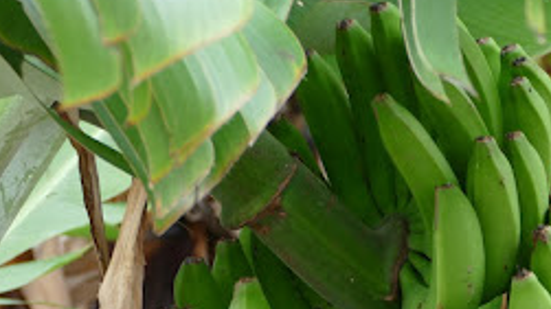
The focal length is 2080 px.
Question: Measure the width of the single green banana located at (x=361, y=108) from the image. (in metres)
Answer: I'd put it at 0.03 m.

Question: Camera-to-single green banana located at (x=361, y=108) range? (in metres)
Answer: Around 1.72 m.

